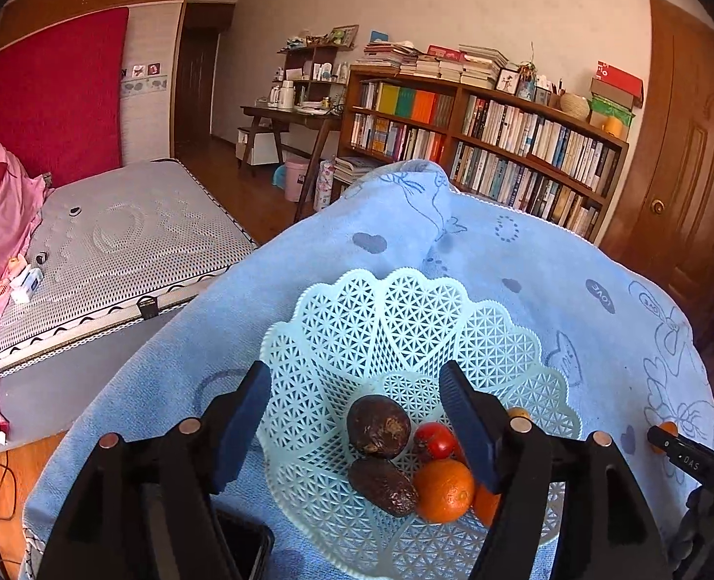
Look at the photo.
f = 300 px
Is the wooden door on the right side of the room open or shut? It looks shut.
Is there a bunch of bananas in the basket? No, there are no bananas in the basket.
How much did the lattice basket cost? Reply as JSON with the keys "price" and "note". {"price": null, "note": "The photo doesn't show what the basket cost."}
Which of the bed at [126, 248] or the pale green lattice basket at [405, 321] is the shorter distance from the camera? The pale green lattice basket
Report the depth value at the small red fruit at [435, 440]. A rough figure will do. 158mm
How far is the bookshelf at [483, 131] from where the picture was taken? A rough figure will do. 1213mm
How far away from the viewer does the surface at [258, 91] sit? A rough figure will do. 2911mm
